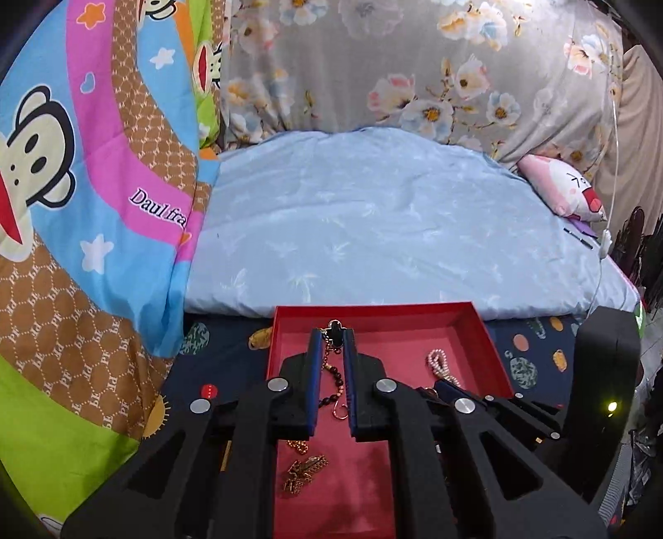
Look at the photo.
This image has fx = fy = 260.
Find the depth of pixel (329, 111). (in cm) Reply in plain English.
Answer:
Estimated at 83.1 cm.
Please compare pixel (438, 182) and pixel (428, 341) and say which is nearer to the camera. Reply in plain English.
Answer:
The nearer one is pixel (428, 341).
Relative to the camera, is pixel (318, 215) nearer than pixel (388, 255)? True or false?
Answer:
false
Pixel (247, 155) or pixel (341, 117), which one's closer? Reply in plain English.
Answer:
Pixel (247, 155) is closer.
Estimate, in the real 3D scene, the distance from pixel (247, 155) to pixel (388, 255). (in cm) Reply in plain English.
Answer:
approx 55.4 cm
